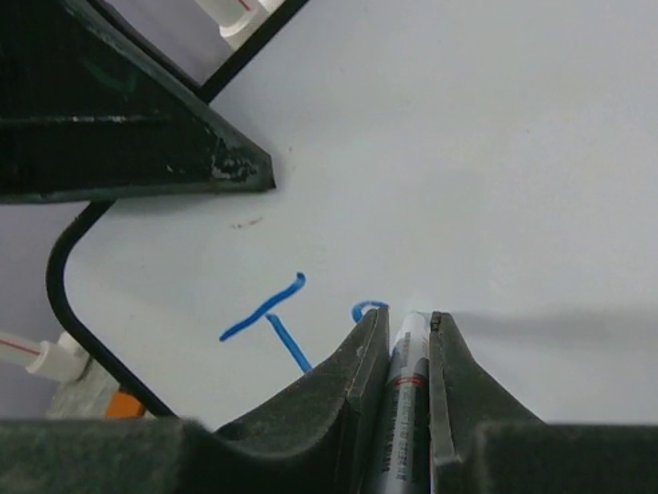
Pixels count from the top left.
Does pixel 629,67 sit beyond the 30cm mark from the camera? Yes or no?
No.

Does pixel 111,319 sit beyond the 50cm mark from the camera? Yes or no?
No.

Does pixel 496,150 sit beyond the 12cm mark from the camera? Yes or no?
Yes.

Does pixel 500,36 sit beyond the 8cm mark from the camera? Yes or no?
Yes.

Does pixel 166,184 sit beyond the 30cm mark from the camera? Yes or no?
No.

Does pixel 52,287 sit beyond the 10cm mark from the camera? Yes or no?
Yes.

